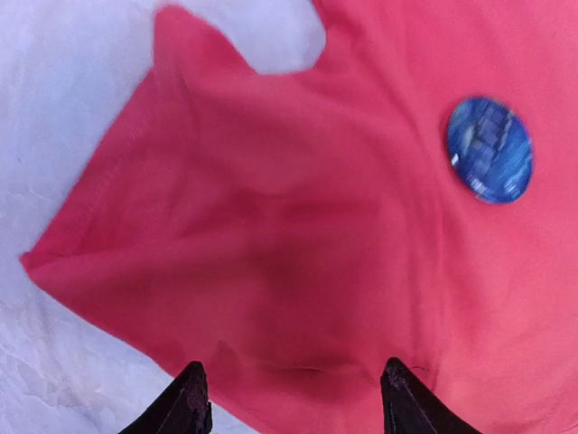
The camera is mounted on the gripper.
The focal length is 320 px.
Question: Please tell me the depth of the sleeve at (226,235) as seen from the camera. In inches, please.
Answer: 4.6in.

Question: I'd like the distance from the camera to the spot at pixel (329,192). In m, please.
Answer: 0.113m.

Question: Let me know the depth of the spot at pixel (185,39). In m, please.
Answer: 0.113m.

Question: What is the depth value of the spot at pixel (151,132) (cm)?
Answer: 11.7cm.

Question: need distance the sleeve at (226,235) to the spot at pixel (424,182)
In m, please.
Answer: 0.076m.

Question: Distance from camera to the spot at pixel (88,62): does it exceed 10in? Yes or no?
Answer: No.

